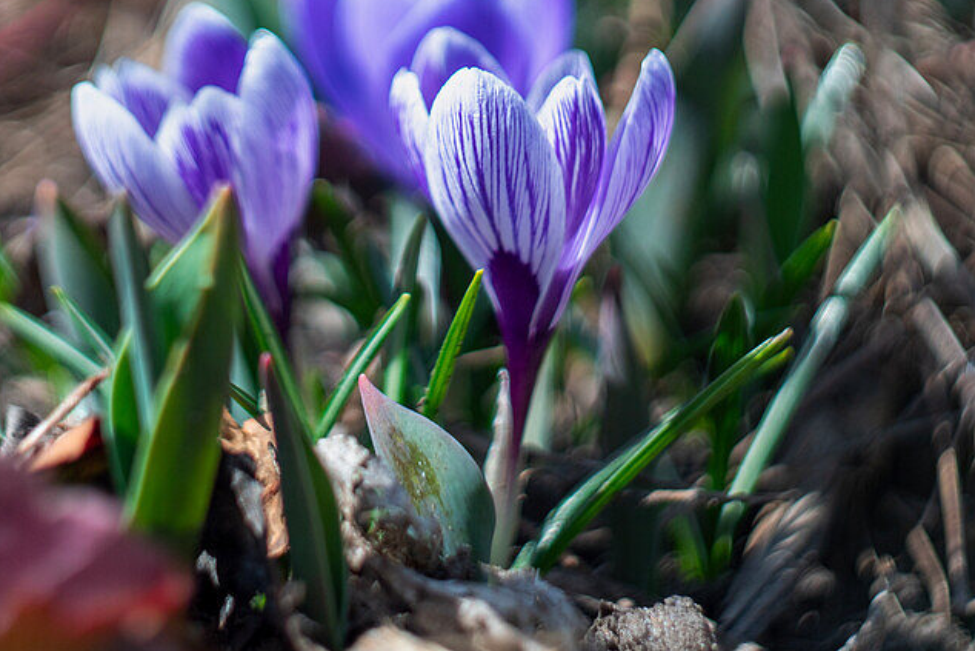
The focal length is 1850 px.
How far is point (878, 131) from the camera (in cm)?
38.5
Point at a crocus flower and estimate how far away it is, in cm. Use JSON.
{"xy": [532, 186], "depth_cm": 24.4}
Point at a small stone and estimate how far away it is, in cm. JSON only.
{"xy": [660, 648], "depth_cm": 24.6}
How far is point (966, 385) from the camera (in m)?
0.326
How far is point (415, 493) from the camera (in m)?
0.245
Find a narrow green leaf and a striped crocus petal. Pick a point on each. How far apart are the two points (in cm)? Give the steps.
Narrow green leaf: at (803, 376), depth: about 28.5 cm
Striped crocus petal: at (272, 154), depth: about 26.7 cm
Gap in the image plane: about 8.9 cm
Depth gap = 28.5 - 26.7 = 1.8 cm
Straight-line distance = sqrt(gap in the image plane^2 + depth gap^2) = sqrt(8.9^2 + 1.8^2) = 9.1 cm
